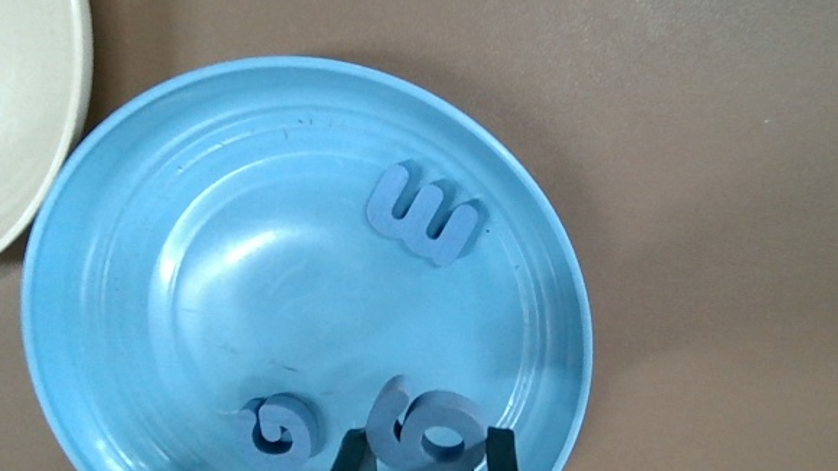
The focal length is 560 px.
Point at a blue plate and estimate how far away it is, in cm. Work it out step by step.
Position in the image: (210, 270)
Opposite edges: (23, 322), (570, 247)
Apparent size = sqrt((570 - 23)^2 + (322 - 247)^2) = 552 px
Actual size ≈ 19.3 cm
Distance from the camera = focal length * actual size / apparent size = 560 * 19.3 / 552 = 19.6 cm
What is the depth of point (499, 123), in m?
0.200
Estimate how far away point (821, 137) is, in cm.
19.6
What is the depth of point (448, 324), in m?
0.211
